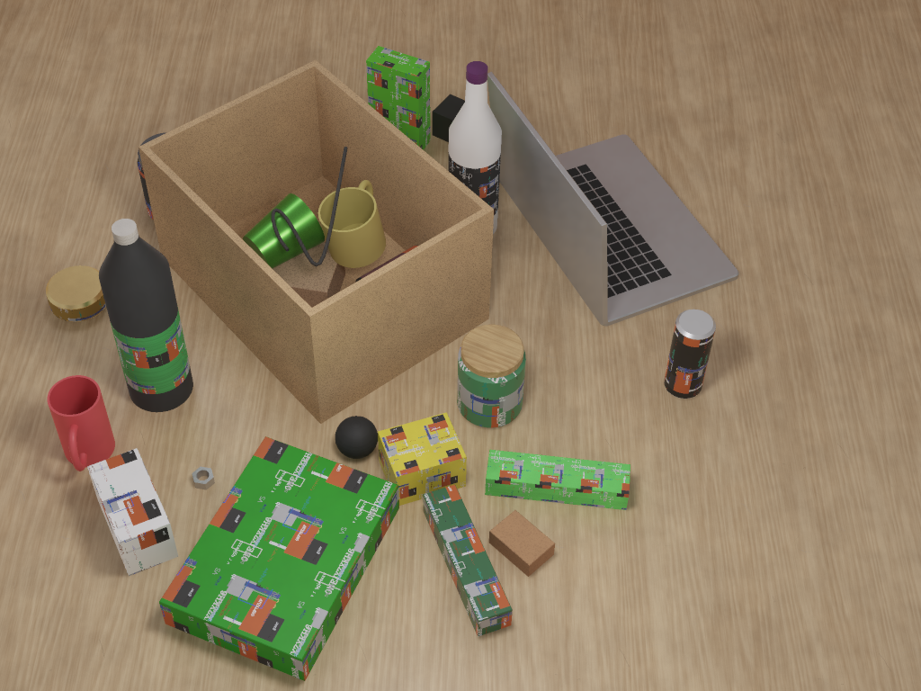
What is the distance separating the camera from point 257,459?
1.825 metres

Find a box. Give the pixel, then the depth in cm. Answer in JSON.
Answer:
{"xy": [558, 480], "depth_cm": 183.0}

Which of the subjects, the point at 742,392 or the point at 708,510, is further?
the point at 742,392

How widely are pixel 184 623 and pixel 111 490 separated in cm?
19.3

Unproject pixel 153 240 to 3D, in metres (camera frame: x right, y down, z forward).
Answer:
(-0.463, -0.158, 2.148)

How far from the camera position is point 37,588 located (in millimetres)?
1760

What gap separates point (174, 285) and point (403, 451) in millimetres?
491

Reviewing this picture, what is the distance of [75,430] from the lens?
1800mm

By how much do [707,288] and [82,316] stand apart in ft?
2.967

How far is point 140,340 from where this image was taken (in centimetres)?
182.4

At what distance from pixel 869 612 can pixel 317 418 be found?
2.471ft

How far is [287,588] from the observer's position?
1.703 metres

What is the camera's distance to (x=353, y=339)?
1.858 metres

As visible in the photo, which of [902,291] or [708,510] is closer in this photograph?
[708,510]

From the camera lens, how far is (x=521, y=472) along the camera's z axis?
6.026 ft

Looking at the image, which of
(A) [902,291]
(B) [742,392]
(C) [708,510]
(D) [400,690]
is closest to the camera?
(D) [400,690]

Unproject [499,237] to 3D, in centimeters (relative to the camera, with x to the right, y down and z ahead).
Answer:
(5.9, -16.4, 216.4)

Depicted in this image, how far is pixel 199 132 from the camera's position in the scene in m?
2.003
